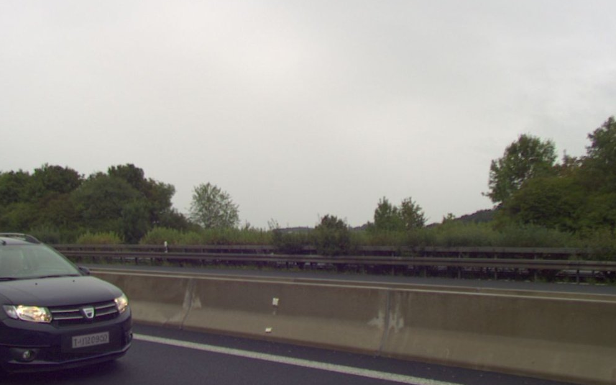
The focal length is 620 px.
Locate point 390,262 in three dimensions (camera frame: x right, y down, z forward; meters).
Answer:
(3.21, 2.71, 24.99)

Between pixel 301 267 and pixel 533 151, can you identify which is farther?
pixel 533 151

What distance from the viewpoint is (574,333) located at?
6.59 metres

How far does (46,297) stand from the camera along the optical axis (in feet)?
23.5

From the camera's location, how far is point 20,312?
674 centimetres

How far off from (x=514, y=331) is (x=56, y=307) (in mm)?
5247

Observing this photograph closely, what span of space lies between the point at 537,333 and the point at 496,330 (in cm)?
41

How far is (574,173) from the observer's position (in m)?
50.2

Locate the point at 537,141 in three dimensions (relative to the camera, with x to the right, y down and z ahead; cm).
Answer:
(1974, -427, 5682)

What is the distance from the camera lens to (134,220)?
2925 inches

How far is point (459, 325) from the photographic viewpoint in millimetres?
7226

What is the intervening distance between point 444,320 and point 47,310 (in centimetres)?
475

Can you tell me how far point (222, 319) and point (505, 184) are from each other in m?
48.8

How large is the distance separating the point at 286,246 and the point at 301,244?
0.67 m

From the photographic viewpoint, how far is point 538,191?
150ft

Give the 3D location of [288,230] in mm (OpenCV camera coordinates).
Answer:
(-1016, 1753, 29560)

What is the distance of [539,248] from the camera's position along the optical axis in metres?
22.7

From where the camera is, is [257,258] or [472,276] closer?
[472,276]

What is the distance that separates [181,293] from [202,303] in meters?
0.51

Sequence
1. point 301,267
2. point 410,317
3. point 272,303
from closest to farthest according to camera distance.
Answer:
point 410,317, point 272,303, point 301,267

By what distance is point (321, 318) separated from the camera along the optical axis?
832cm

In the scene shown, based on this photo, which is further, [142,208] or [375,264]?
[142,208]

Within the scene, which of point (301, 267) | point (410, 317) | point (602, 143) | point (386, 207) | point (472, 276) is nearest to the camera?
point (410, 317)
